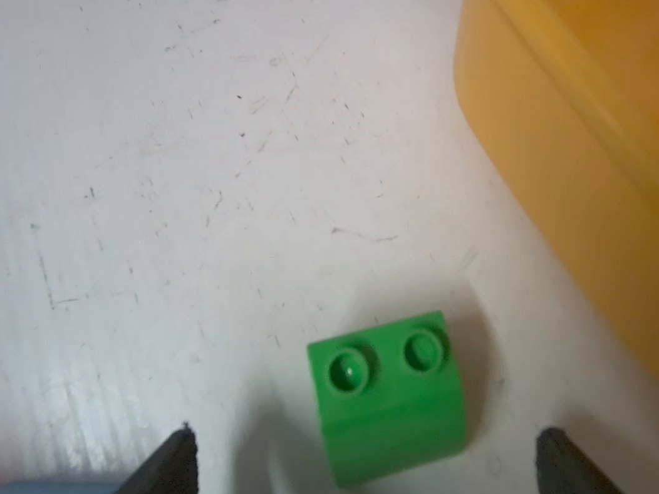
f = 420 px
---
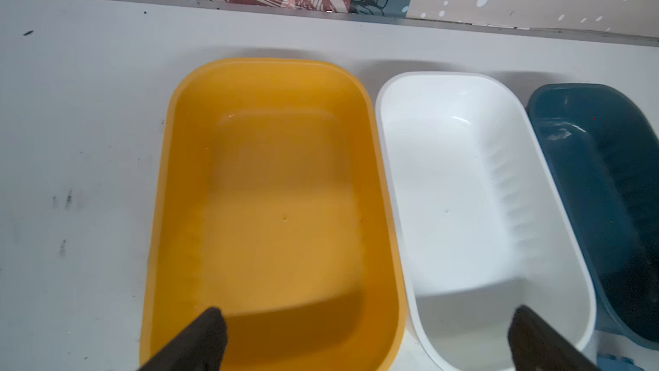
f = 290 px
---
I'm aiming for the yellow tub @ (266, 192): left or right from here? left
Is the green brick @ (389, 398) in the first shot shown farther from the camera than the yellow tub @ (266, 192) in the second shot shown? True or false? false
